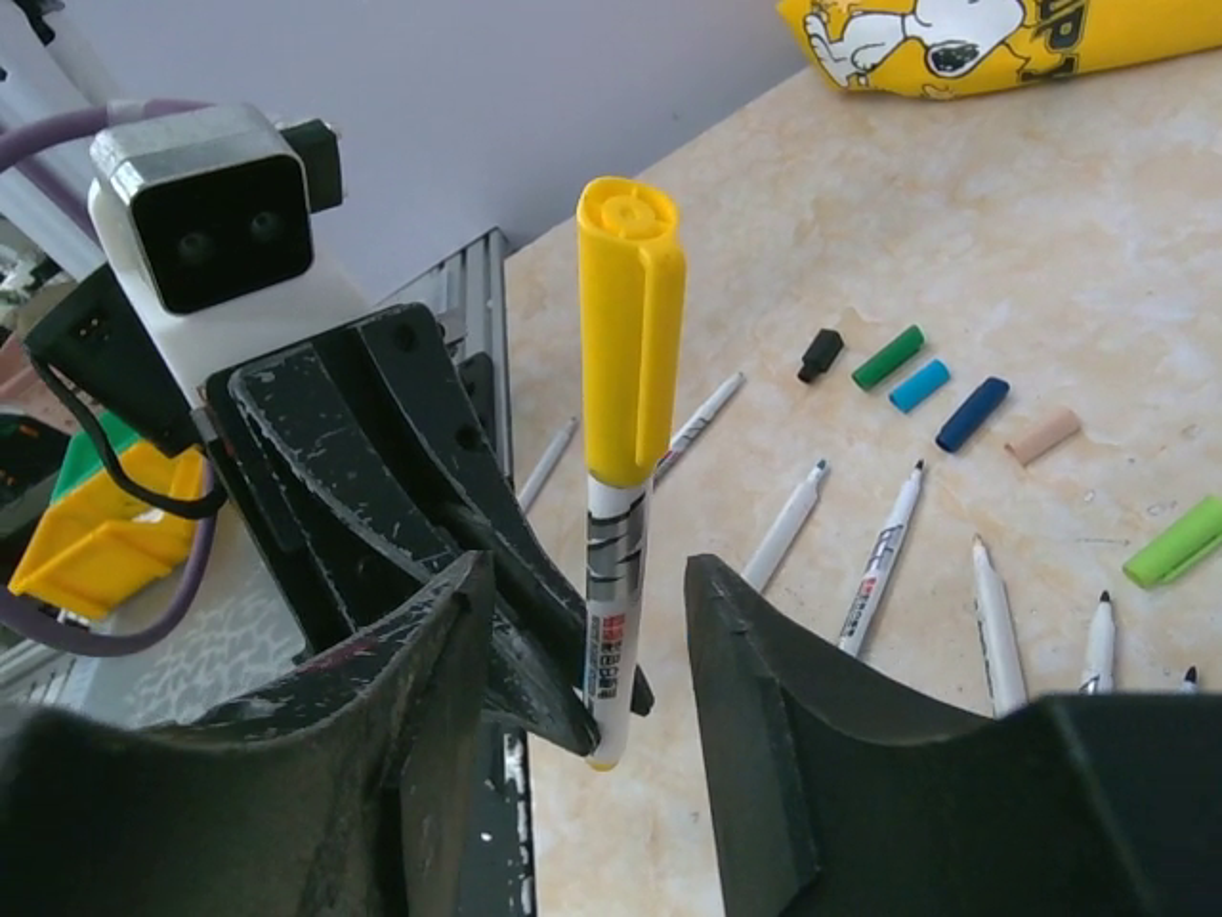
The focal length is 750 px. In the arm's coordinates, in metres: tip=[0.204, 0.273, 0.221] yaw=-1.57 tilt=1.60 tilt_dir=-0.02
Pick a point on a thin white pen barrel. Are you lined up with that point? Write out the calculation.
Thin white pen barrel: at (617, 524)
Where the gripper would land if it went straight down: (864, 836)
Error right in the image ≈ 0.020 m (measured in the arm's xy plane; from this camera angle, the point appears left of the landing spot)
Error up in the image ≈ -0.015 m (measured in the arm's xy plane; from this camera angle, the point appears above the landing spot)
Image right, in the arm's axes = (cos(yaw), sin(yaw)) = (cos(-1.57), sin(-1.57)) = (0.001, -1.000)
Image up, in the arm's axes = (-sin(yaw), cos(yaw)) = (1.000, 0.001)
Move = error right * image right + error up * image up = 0.020 * (0.001, -1.000) + (-0.015) * (1.000, 0.001) = (-0.015, -0.020) m
Goal = tip + move = (0.204, 0.273) + (-0.015, -0.020) = (0.189, 0.253) m
Length of the move = sqrt((-0.015)^2 + (-0.020)^2) = 0.025 m
Lined up (within 0.02 m)? 0.025 >= 0.02, so no
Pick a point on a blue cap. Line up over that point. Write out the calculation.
Blue cap: at (930, 377)
Where the gripper would land if it went straight down: (864, 836)
Error right in the image ≈ 0.085 m
Error up in the image ≈ 0.205 m
Image right, in the arm's axes = (cos(yaw), sin(yaw)) = (cos(-1.57), sin(-1.57)) = (0.001, -1.000)
Image up, in the arm's axes = (-sin(yaw), cos(yaw)) = (1.000, 0.001)
Move = error right * image right + error up * image up = 0.085 * (0.001, -1.000) + 0.205 * (1.000, 0.001) = (0.205, -0.085) m
Goal = tip + move = (0.204, 0.273) + (0.205, -0.085) = (0.409, 0.188) m
Length of the move = sqrt(0.205^2 + (-0.085)^2) = 0.222 m
Lined up to begin with (within 0.02 m)? 0.222 >= 0.02, so no
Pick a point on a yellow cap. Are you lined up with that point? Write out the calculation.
Yellow cap: at (631, 253)
Where the gripper would land if it went straight down: (864, 836)
Error right in the image ≈ 0.043 m (measured in the arm's xy plane; from this camera angle, the point appears left of the landing spot)
Error up in the image ≈ -0.012 m (measured in the arm's xy plane; from this camera angle, the point appears above the landing spot)
Image right, in the arm's axes = (cos(yaw), sin(yaw)) = (cos(-1.57), sin(-1.57)) = (0.001, -1.000)
Image up, in the arm's axes = (-sin(yaw), cos(yaw)) = (1.000, 0.001)
Move = error right * image right + error up * image up = 0.043 * (0.001, -1.000) + (-0.012) * (1.000, 0.001) = (-0.012, -0.043) m
Goal = tip + move = (0.204, 0.273) + (-0.012, -0.043) = (0.192, 0.230) m
Length of the move = sqrt((-0.012)^2 + (-0.043)^2) = 0.045 m
Lined up (within 0.02 m)? 0.045 >= 0.02, so no
